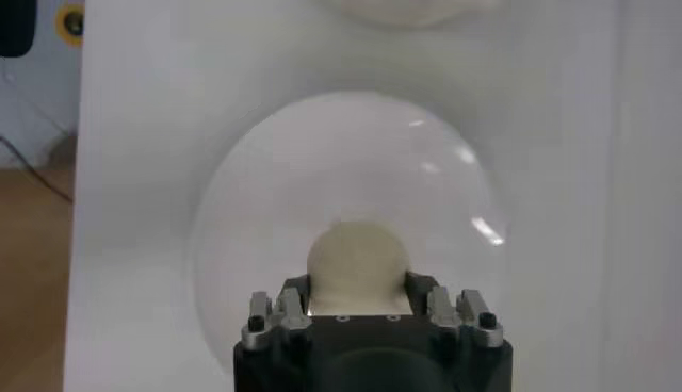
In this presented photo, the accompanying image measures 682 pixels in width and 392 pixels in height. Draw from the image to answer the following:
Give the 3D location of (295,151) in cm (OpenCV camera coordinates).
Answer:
(-4.4, -4.4, 31.9)

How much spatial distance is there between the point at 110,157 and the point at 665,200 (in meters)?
0.599

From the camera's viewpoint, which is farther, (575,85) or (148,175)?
(575,85)

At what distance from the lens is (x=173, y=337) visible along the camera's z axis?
11.87 inches

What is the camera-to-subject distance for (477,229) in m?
0.368

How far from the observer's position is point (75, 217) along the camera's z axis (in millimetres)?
281

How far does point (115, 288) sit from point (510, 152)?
0.404 meters

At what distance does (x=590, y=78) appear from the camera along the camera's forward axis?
409 mm

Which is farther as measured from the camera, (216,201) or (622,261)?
(622,261)

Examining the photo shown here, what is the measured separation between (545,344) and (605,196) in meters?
0.189

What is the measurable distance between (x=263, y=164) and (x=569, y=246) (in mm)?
357

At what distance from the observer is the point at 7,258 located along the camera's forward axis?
0.887 m

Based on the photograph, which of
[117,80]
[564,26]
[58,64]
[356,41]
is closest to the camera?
[117,80]

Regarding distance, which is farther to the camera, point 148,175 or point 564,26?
point 564,26

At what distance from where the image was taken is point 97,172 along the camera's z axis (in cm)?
28.5

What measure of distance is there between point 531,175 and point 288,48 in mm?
292

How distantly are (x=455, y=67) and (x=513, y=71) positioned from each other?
0.071 metres

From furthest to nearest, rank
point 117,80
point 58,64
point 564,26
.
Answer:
point 58,64 → point 564,26 → point 117,80

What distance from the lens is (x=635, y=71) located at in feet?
1.374

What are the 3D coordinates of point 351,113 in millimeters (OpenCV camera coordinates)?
(6, -79, 323)

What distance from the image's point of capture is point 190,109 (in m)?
0.304

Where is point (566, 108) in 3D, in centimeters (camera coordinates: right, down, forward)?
(25.4, -10.5, 40.2)

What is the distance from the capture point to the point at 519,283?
393 mm
